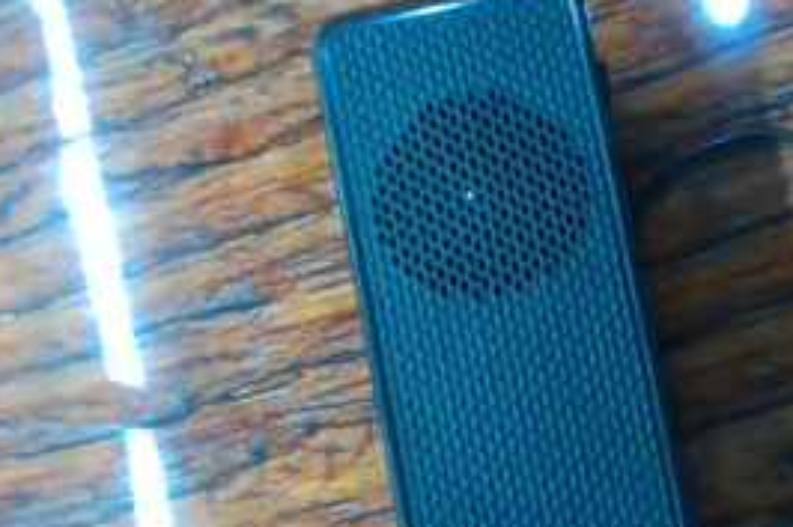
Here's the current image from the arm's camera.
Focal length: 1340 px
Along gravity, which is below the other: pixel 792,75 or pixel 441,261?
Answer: pixel 792,75
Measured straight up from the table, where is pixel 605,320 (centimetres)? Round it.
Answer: 6
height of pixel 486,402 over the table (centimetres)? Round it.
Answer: 6
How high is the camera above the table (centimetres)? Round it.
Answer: 32
